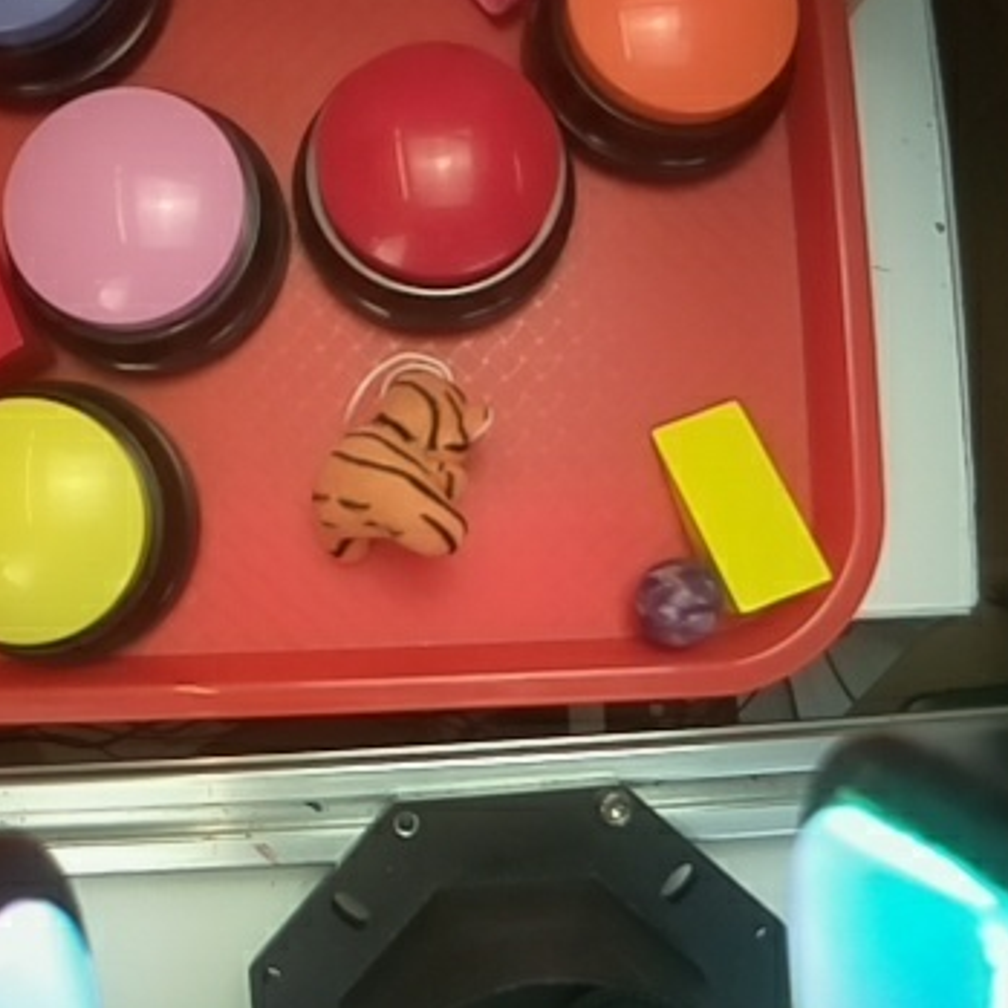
How far does the camera sit from the yellow button near (27, 518)? -> The z-distance from the camera to the yellow button near (27, 518) is 10.1 in.
Where in the image do you see a small purple ball, and how far from the camera (in inches)? -> (683, 602), 11.0 in
the yellow wedge block how wide -> The span of the yellow wedge block from edge to edge is 1.3 in.
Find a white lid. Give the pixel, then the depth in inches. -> I can't tell, because I don't see any white lid.
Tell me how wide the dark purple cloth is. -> I can't spot any dark purple cloth.
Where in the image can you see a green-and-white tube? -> I don't see the green-and-white tube anywhere in the frame.
